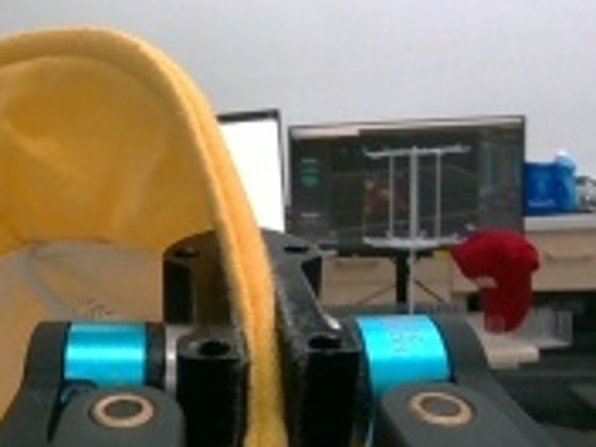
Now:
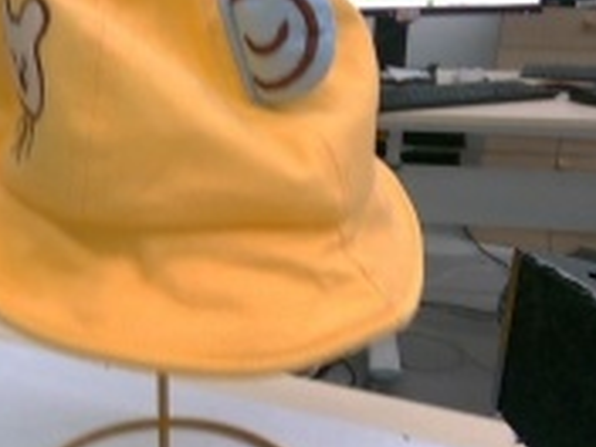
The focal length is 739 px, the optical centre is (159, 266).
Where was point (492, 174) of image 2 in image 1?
hidden
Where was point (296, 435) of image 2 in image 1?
out of view
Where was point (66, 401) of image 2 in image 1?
out of view
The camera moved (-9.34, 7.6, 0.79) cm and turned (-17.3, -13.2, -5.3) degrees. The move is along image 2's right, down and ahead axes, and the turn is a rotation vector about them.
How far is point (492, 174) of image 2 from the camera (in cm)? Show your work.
Match in image 1: hidden, so can't triangulate
Depth ≈ 181.7 cm
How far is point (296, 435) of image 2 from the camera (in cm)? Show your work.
Match in image 1: out of view, so can't triangulate
Depth ≈ 43.3 cm
